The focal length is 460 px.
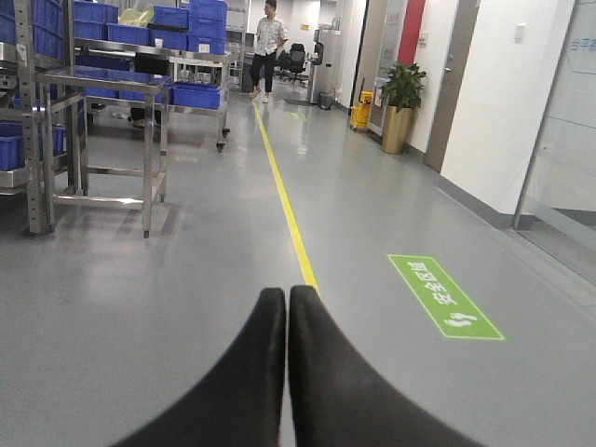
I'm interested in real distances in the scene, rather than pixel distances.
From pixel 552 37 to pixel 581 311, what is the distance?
5.574 feet

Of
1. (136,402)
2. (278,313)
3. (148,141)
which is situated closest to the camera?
(278,313)

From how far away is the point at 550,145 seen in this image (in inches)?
116.29

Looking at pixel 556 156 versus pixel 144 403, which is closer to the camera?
pixel 144 403

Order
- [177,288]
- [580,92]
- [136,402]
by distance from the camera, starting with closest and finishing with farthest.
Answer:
[136,402] < [177,288] < [580,92]

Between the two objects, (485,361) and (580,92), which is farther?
(580,92)

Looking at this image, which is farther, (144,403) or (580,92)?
(580,92)

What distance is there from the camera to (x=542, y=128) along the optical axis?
3034 mm

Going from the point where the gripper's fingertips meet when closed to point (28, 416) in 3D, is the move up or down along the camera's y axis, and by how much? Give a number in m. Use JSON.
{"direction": "down", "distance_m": 0.531}

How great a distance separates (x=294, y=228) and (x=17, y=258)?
4.625 ft

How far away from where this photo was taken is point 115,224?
246.8 cm

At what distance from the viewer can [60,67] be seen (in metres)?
2.410

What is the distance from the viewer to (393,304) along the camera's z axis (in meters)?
2.028

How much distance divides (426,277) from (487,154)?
1505 mm

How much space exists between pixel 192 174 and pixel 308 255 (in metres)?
1.497

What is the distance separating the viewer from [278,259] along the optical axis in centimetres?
230.9

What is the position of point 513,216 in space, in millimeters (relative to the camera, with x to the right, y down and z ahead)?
(1537, 85, 3187)

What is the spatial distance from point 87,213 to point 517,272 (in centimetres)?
239.2

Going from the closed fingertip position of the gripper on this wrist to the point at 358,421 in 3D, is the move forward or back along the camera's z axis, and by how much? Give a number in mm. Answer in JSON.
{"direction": "back", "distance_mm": 58}

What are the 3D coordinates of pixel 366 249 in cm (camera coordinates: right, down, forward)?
(42.9, 25.1, 256.7)

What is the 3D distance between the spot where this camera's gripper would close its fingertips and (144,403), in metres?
1.369

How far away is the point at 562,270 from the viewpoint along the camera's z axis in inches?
104.04

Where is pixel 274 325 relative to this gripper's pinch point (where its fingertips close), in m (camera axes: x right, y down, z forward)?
(-0.003, -0.005, -0.027)

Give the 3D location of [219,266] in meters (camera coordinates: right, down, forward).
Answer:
(-0.328, 0.294, 2.152)

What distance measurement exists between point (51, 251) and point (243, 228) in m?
0.975

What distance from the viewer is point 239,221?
2733 millimetres

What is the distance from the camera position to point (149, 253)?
7.194 ft
